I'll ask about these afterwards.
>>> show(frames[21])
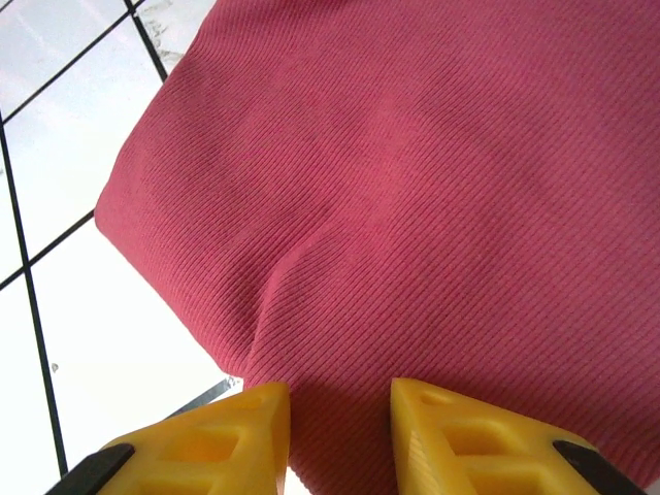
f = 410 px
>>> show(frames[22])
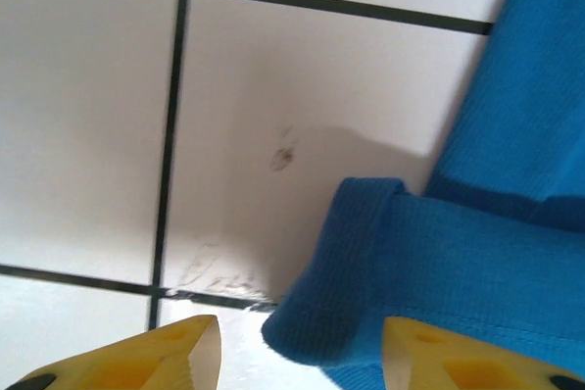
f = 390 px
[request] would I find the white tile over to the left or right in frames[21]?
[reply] Left.
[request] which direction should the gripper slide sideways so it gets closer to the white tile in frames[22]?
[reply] Left.
